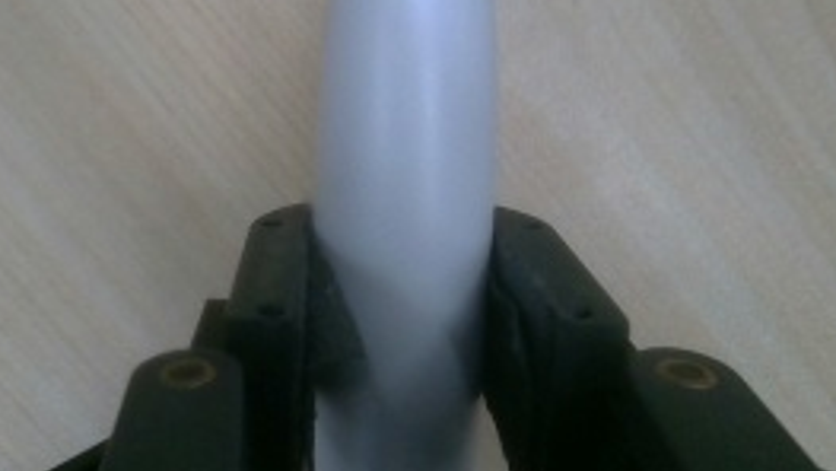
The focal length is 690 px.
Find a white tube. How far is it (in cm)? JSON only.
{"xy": [402, 205], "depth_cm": 8.7}
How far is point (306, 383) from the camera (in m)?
0.077
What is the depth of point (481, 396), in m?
0.095
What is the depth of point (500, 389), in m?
0.087
